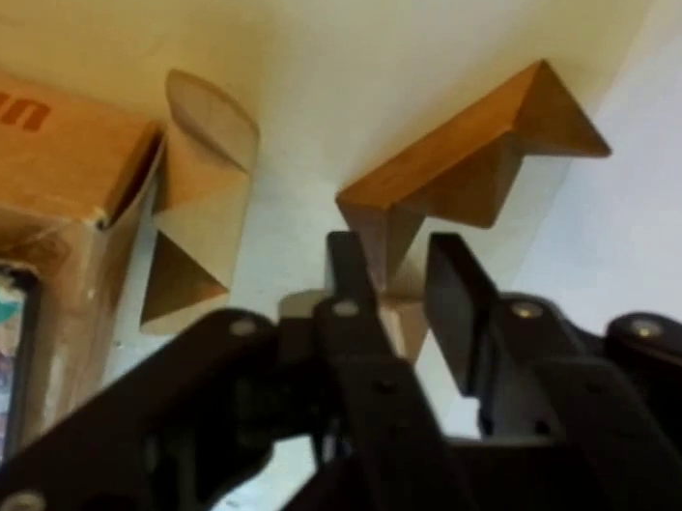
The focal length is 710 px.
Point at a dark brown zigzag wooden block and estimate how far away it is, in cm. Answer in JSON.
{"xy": [461, 154], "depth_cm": 17.2}
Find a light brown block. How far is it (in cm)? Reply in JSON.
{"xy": [209, 193], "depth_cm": 17.0}
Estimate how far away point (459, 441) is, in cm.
9.8
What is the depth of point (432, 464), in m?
0.081
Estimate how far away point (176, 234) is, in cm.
17.6
